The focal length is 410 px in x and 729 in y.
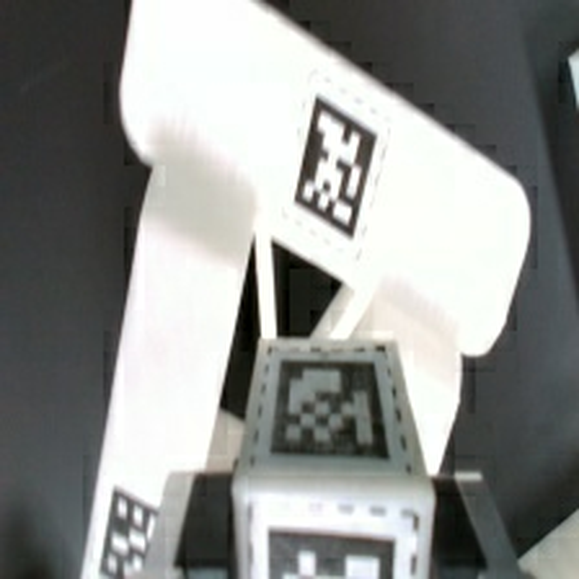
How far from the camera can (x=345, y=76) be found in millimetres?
120

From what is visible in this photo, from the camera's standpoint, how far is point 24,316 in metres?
0.219

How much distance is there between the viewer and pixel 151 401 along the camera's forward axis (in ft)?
0.402

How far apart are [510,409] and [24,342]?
0.277 metres

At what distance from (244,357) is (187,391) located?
4.27 inches

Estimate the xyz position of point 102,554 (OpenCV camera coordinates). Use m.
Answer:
(-0.061, 0.048, 0.130)

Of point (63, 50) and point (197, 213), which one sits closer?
point (197, 213)

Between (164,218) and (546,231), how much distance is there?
21.0cm

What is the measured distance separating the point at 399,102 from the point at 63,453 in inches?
8.44

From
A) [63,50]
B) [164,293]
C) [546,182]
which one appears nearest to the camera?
[164,293]

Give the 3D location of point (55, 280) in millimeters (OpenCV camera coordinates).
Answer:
(-126, -1, 217)

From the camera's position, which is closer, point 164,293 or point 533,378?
point 164,293

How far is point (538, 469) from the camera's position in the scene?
0.253m

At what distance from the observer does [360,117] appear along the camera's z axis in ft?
0.398

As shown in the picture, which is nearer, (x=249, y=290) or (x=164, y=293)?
(x=164, y=293)

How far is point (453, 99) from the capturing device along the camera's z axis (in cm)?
21.3

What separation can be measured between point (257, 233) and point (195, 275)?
0.020 metres

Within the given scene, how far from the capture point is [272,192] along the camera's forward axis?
0.124 metres

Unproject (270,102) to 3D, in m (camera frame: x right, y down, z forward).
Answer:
(-0.007, -0.030, 0.120)

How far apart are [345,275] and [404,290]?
19mm

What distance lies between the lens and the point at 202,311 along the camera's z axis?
11.9cm

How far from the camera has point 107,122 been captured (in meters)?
0.205

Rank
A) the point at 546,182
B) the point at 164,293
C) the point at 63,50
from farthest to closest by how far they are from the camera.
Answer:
the point at 546,182
the point at 63,50
the point at 164,293
